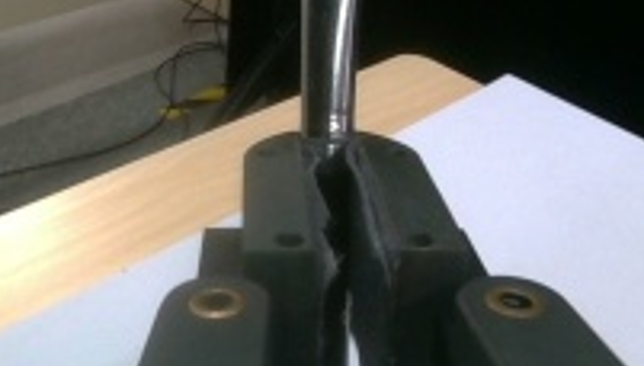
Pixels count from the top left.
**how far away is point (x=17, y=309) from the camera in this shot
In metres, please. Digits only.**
0.367

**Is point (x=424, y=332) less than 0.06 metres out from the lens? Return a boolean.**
false

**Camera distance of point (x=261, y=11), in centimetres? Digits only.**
145.7

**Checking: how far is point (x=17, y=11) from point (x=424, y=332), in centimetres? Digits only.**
158.6

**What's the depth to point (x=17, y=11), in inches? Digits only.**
57.4

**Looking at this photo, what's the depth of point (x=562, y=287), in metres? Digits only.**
0.416

